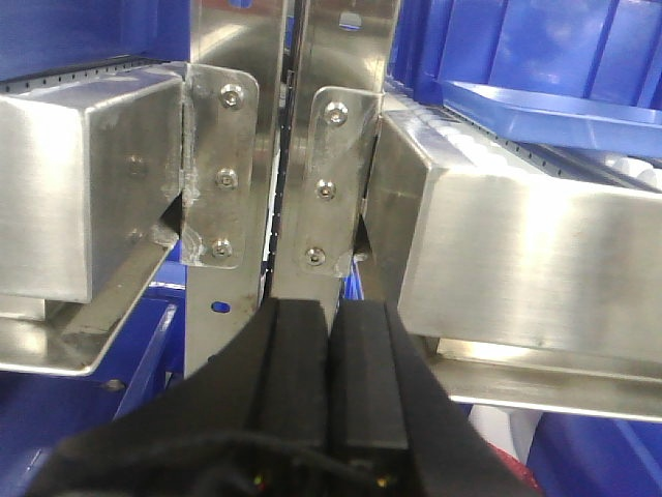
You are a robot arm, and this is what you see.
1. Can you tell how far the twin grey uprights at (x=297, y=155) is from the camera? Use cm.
30.1 centimetres
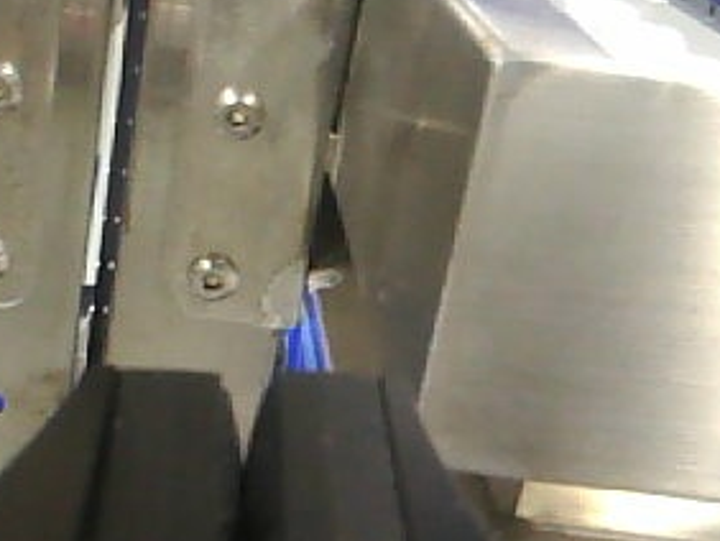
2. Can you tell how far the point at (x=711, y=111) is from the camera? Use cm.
18.6 centimetres
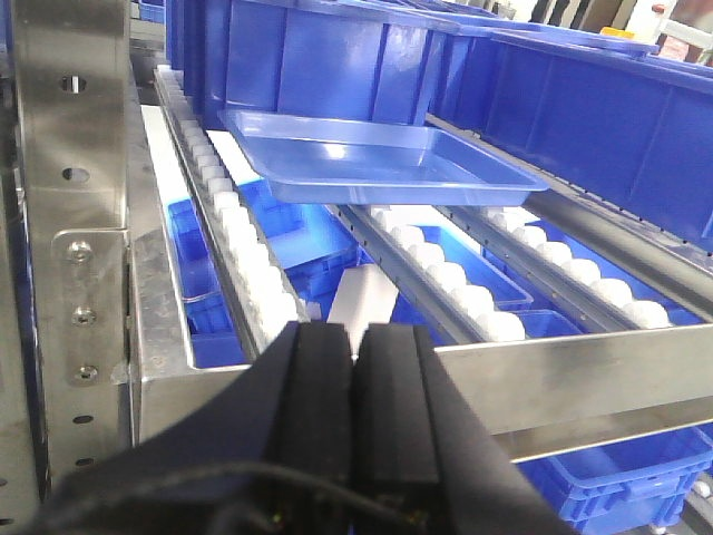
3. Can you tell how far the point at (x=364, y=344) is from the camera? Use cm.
10.5 centimetres
